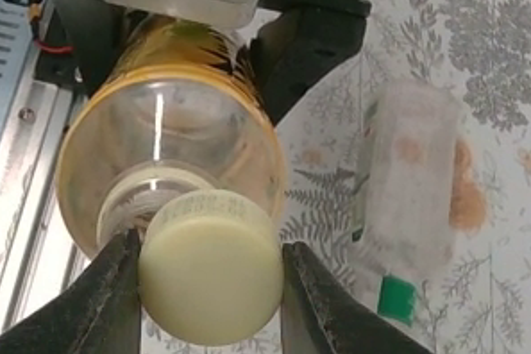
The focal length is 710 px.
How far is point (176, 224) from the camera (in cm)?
13.5
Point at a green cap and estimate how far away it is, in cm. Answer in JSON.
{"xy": [396, 294], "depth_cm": 45.6}
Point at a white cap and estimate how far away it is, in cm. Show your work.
Location: (210, 256)
Edges: (210, 190), (210, 345)
Apparent span = 345 - 190 = 155 px
Actual span ≈ 3.1 cm
Depth = focal length × actual span / apparent span = 710 × 3.1 / 155 = 14.2 cm
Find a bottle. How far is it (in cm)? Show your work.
Location: (177, 124)
Edges: (57, 174), (284, 182)
Apparent span = √((284 - 57)² + (182 - 174)²) = 227 px
Actual span ≈ 6.0 cm
Depth = focal length × actual span / apparent span = 710 × 6.0 / 227 = 18.8 cm
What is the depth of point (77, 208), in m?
0.18
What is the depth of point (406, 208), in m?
0.50
